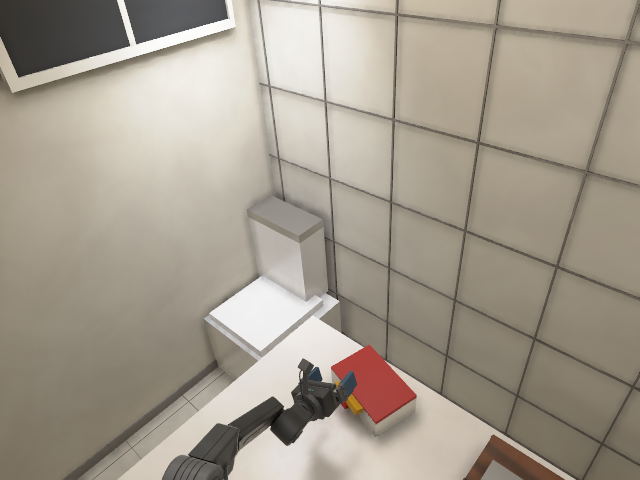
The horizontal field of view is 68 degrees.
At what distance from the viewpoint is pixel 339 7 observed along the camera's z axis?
58.69 inches

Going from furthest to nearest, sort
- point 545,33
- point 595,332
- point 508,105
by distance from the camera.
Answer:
1. point 595,332
2. point 508,105
3. point 545,33

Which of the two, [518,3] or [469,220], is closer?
[518,3]

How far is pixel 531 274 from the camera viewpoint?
4.911 feet

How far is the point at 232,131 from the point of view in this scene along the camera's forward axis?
1926 mm

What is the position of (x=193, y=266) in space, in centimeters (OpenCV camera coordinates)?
(-54.2, 11.3, 203.9)

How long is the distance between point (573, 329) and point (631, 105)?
71.7 cm

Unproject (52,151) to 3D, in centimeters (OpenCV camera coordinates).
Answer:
(-80.9, -26.8, 144.0)

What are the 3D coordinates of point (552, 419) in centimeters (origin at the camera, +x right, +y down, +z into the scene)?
(85.1, 65.7, 174.3)

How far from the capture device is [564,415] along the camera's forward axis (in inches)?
66.66

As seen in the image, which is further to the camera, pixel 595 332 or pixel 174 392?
pixel 174 392

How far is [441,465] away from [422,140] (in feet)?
3.100

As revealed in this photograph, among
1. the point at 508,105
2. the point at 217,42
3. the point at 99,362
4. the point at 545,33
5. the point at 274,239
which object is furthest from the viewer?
the point at 274,239

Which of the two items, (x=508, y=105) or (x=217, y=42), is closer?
(x=508, y=105)

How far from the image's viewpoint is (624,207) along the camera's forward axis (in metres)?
1.208

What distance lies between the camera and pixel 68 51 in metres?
1.354

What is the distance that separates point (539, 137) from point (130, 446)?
201.4 centimetres

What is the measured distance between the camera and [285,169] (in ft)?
6.917

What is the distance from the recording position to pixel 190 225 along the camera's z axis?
1.944 metres

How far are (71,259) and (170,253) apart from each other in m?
0.389

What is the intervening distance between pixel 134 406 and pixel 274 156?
1257mm

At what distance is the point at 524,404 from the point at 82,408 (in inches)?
67.49

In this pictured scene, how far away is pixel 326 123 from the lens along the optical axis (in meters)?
1.782
